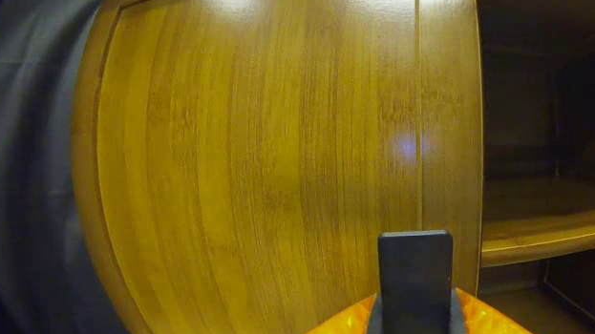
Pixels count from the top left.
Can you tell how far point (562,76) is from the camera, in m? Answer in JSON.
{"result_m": 0.353}

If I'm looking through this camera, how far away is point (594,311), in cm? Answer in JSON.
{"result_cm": 24.2}

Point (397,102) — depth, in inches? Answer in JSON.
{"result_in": 5.7}

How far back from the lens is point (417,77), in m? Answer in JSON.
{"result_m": 0.141}

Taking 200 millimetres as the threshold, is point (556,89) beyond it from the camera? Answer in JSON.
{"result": true}

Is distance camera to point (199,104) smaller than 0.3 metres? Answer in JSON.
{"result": true}

